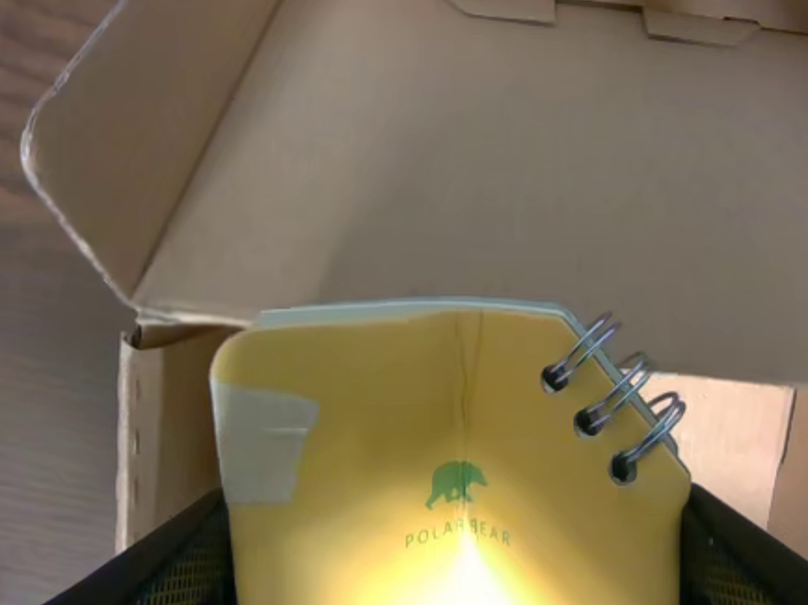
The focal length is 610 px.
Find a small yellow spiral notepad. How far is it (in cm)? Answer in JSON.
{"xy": [451, 484], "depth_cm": 9.6}
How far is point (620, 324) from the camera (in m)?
0.12
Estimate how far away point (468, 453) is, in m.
0.10
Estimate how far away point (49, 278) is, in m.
0.21
